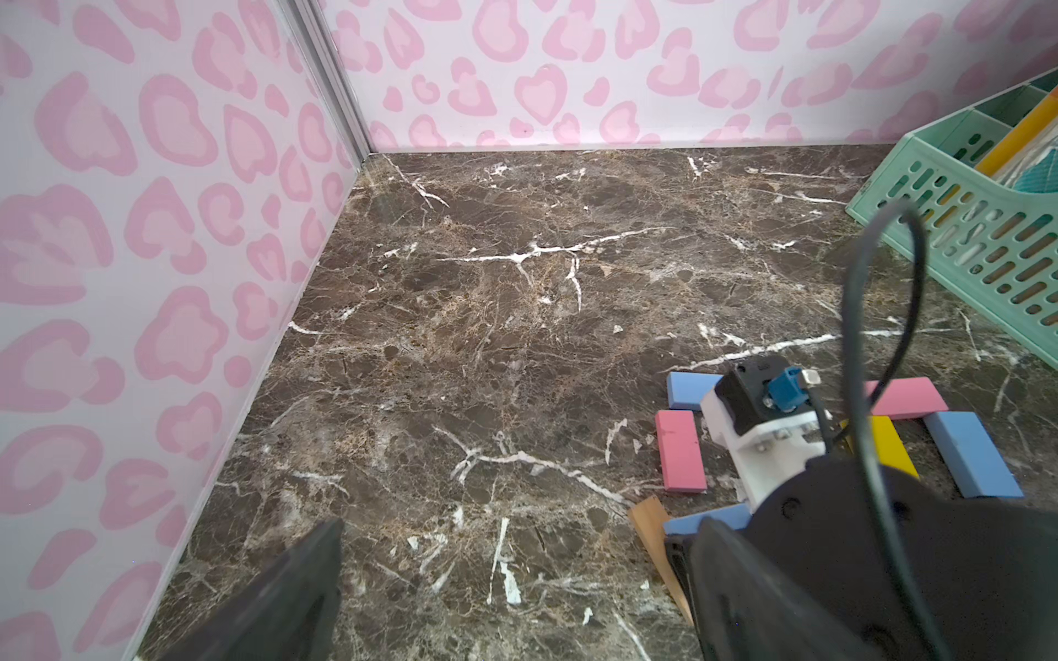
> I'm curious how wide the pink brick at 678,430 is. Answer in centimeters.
3.2 centimeters.
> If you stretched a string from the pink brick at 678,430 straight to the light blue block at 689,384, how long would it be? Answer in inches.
1.7 inches.
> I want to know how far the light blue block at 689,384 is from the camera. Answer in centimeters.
33.1 centimeters.
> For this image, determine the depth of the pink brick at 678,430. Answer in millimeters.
311 millimeters.
